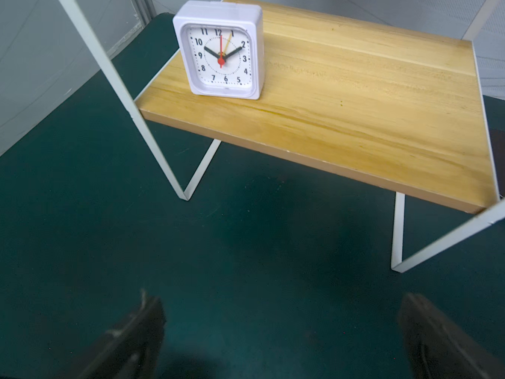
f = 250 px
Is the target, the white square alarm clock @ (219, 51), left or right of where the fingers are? Left
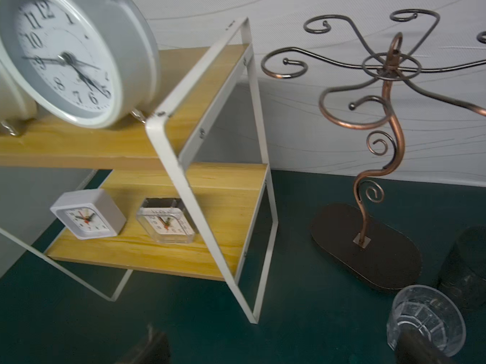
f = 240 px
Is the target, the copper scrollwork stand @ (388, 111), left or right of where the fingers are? Right
